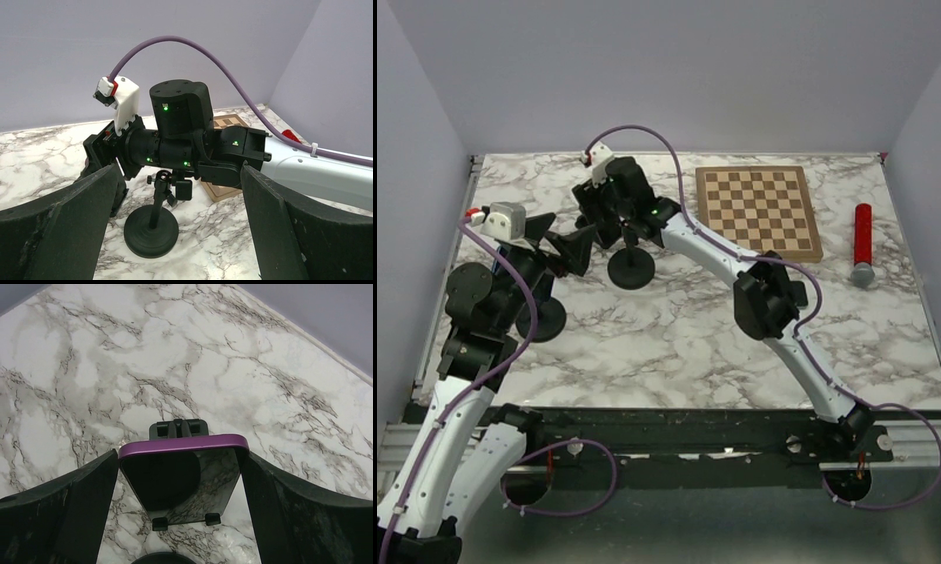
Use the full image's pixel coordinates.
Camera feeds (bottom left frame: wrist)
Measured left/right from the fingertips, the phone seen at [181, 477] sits 0.2 cm to the right.
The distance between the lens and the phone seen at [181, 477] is 14.1 cm.
